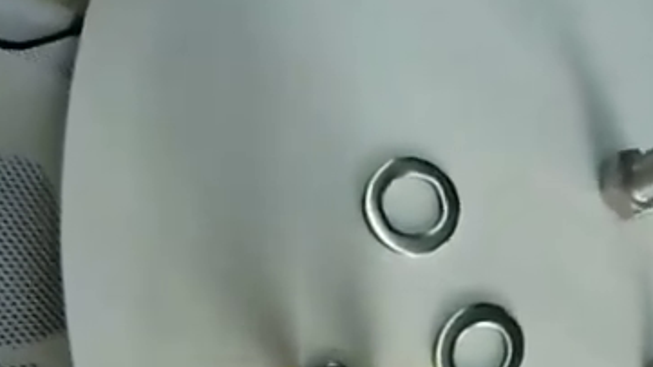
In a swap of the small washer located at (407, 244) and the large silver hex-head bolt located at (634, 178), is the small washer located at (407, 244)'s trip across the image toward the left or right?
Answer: right
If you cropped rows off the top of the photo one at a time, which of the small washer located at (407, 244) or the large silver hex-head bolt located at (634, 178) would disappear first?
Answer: the large silver hex-head bolt
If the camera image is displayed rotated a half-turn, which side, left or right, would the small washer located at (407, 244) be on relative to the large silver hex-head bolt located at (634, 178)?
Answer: right
